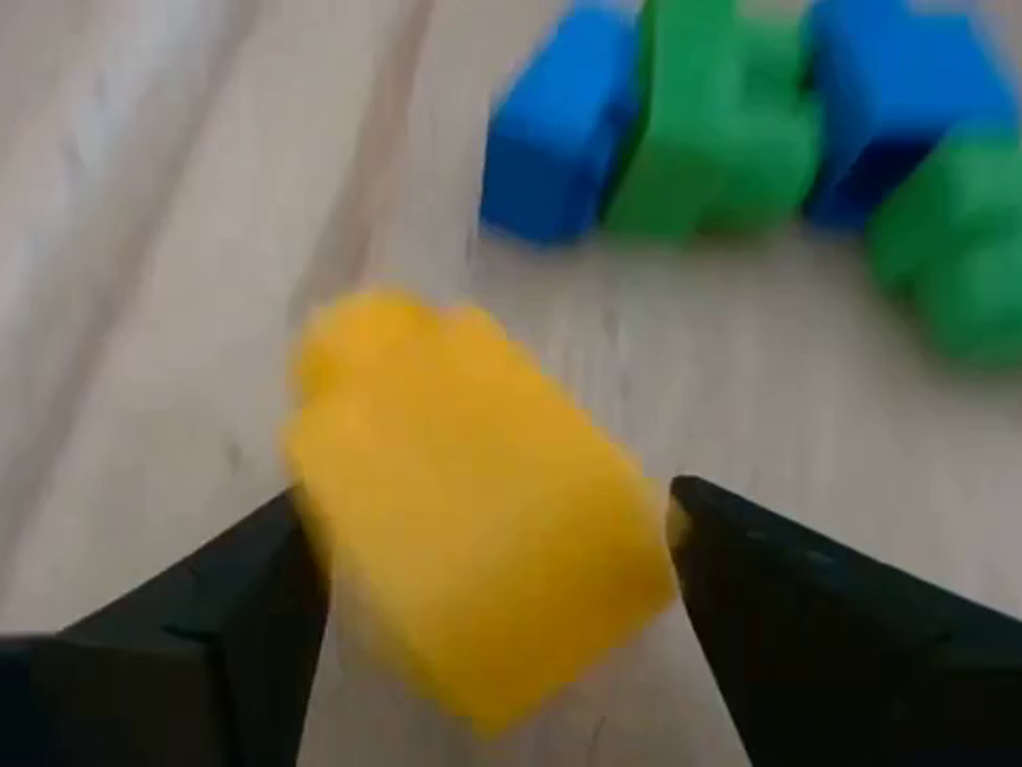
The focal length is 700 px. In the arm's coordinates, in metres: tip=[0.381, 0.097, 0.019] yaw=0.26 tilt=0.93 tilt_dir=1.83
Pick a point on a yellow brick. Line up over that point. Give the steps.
Yellow brick: at (471, 501)
Spot straight below the gripper: (508, 506)
Offset right in the image ~ -0.007 m
Offset up in the image ~ -0.007 m
Image right, in the arm's axes = (cos(yaw), sin(yaw)) = (cos(0.26), sin(0.26)) = (0.966, 0.257)
Image up, in the arm's axes = (-sin(yaw), cos(yaw)) = (-0.257, 0.966)
Move = offset right * image right + offset up * image up = -0.007 * (0.966, 0.257) + (-0.007) * (-0.257, 0.966) = (-0.005, -0.009) m
New position = tip + move = (0.381, 0.097) + (-0.005, -0.009) = (0.376, 0.088) m
Distance to move = sqrt((-0.005)**2 + (-0.009)**2) = 0.010 m
Lined up before moving (within 0.02 m)? 0.010 < 0.02, so yes
